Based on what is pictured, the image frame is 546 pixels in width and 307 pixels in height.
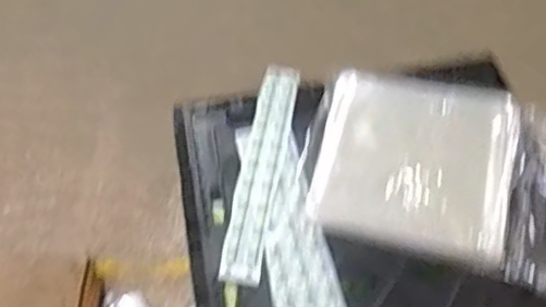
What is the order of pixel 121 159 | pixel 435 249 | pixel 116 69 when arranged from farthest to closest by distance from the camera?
pixel 116 69
pixel 121 159
pixel 435 249

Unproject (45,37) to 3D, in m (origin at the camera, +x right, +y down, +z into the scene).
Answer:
(-0.728, -0.370, 2.021)

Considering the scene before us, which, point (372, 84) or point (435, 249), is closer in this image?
point (435, 249)

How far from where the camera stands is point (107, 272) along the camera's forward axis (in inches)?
61.16

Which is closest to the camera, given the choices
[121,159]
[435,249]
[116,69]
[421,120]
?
[435,249]

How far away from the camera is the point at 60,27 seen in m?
2.027

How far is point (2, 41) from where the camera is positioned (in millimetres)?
2025

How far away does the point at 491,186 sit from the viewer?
642 mm

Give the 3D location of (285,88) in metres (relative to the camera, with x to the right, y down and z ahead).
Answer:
(0.015, -0.077, 0.755)

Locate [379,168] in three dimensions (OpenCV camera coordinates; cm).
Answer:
(11.2, 1.6, 67.0)

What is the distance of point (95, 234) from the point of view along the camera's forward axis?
163.3cm

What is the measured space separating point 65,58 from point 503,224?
1653mm

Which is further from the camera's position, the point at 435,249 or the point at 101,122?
the point at 101,122

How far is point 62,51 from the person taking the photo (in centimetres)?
199.0

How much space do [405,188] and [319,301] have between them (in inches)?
5.67

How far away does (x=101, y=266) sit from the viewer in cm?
157.3

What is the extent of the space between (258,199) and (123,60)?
138.1cm

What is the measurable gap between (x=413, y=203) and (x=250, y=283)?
0.181 m

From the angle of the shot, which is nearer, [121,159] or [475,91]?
[475,91]

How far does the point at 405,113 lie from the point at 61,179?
1.279m

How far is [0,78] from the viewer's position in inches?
76.86

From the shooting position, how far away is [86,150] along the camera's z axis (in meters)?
1.789

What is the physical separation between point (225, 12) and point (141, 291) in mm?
908
